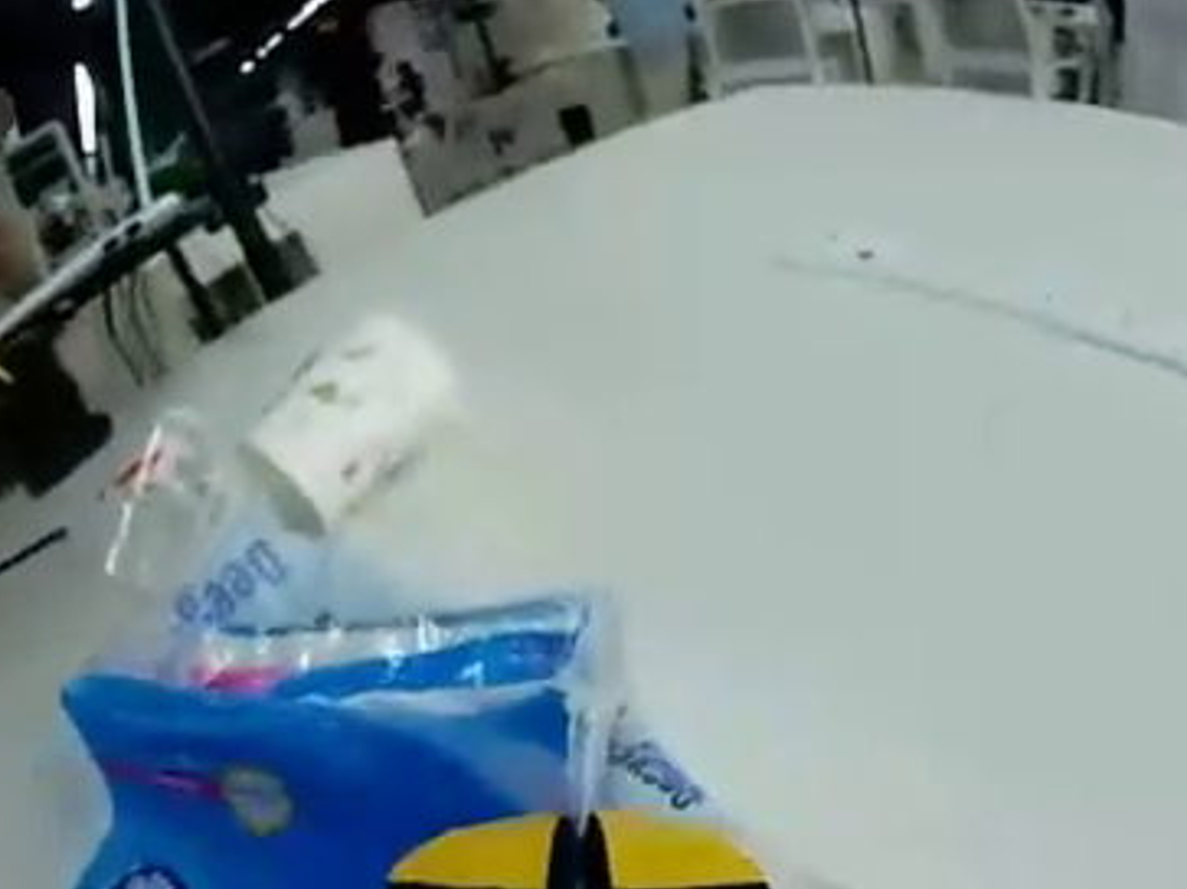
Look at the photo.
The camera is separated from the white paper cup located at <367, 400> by 268 mm.
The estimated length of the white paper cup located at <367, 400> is 90 mm.
